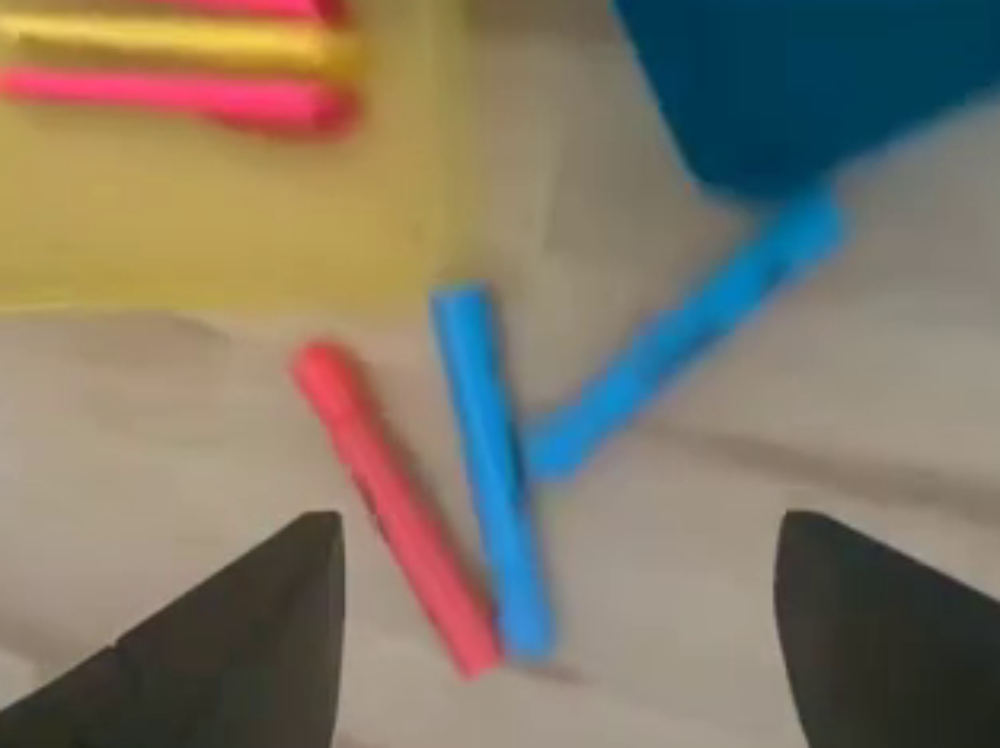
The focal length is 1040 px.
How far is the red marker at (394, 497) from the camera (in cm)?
33.9
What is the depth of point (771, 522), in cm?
32.8
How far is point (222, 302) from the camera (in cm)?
36.4
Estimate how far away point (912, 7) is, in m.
0.302
